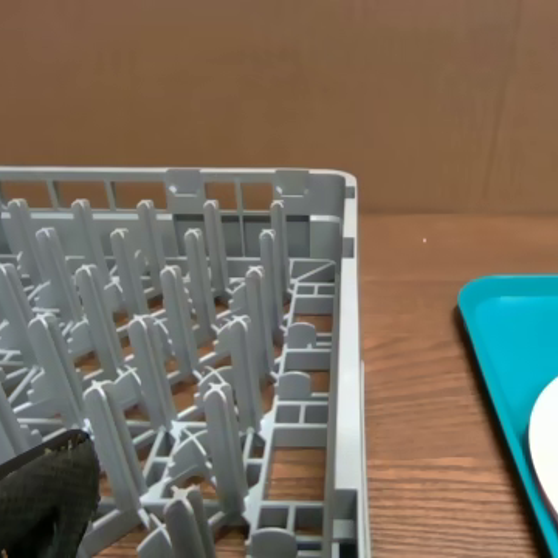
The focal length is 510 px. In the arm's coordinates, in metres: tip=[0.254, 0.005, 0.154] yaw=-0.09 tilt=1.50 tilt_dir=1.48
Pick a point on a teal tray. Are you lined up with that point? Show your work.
Teal tray: at (502, 372)
Spot straight below the gripper: below the image
Gap right in the image ≈ 0.119 m
Gap up in the image ≈ 0.214 m
Image right, in the arm's axes = (cos(yaw), sin(yaw)) = (cos(-0.09), sin(-0.09)) = (0.996, -0.090)
Image up, in the arm's axes = (-sin(yaw), cos(yaw)) = (0.090, 0.996)
Move = gap right · image right + gap up · image up = 0.119 · (0.996, -0.090) + 0.214 · (0.090, 0.996) = (0.138, 0.202) m
Target = tip + move = (0.254, 0.005) + (0.138, 0.202) = (0.392, 0.207) m
Length of the move = √(0.138² + 0.202²) = 0.245 m
Lined up (within 0.02 m)? 0.245 ≥ 0.02, so no
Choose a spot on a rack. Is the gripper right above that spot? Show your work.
Rack: at (154, 341)
Spot straight below the gripper: below the image
Gap right in the image ≈ -0.099 m
Gap up in the image ≈ 0.152 m
Image right, in the arm's axes = (cos(yaw), sin(yaw)) = (cos(-0.09), sin(-0.09)) = (0.996, -0.090)
Image up, in the arm's axes = (-sin(yaw), cos(yaw)) = (0.090, 0.996)
Move = gap right · image right + gap up · image up = -0.099 · (0.996, -0.090) + 0.152 · (0.090, 0.996) = (-0.085, 0.160) m
Target = tip + move = (0.254, 0.005) + (-0.085, 0.160) = (0.169, 0.165) m
Length of the move = √((-0.085)² + 0.160²) = 0.181 m
Lined up (within 0.02 m)? 0.181 ≥ 0.02, so no
